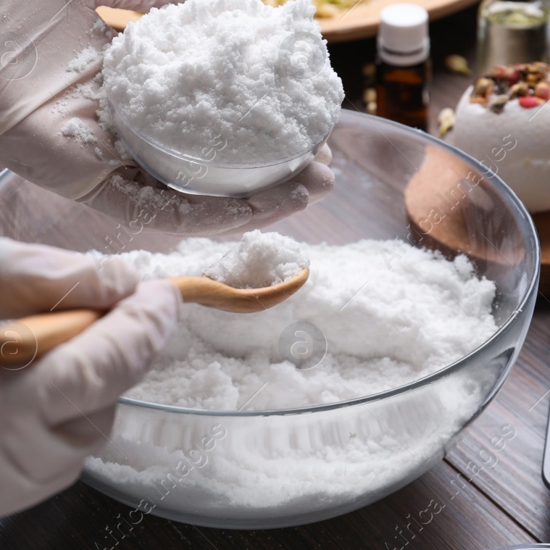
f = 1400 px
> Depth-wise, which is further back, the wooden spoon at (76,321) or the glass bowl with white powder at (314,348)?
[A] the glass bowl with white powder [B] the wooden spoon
A
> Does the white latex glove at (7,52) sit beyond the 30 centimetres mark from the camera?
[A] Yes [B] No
A
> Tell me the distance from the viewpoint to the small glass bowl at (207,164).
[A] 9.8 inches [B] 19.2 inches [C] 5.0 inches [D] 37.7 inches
B
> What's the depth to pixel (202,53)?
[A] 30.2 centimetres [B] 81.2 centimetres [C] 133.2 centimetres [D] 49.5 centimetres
D
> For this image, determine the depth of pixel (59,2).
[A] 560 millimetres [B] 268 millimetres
A
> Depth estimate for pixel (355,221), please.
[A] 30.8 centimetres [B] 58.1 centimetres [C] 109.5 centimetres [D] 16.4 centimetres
B
